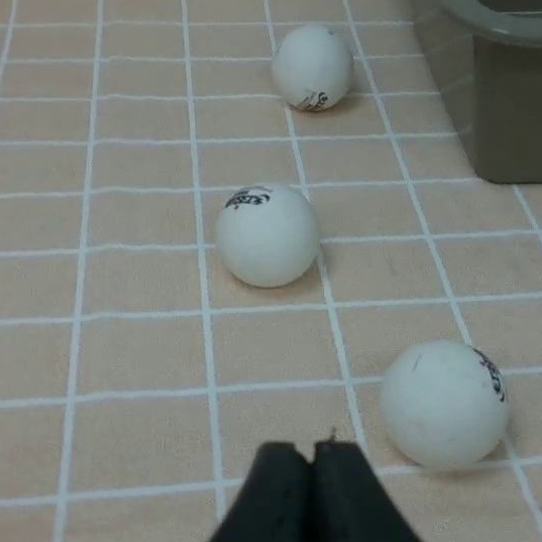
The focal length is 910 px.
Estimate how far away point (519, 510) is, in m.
0.280
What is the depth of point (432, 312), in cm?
34.6
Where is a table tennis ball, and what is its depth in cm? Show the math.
Pixel: (445, 410)
Edge pixels: (425, 343), (463, 466)
Apparent size = sqrt((463 - 425)^2 + (466 - 343)^2) = 129 px
Physical size ≈ 3.9 cm
Distance from the camera = focal length * physical size / apparent size = 910 * 3.9 / 129 = 27.5 cm
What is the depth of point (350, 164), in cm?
42.0
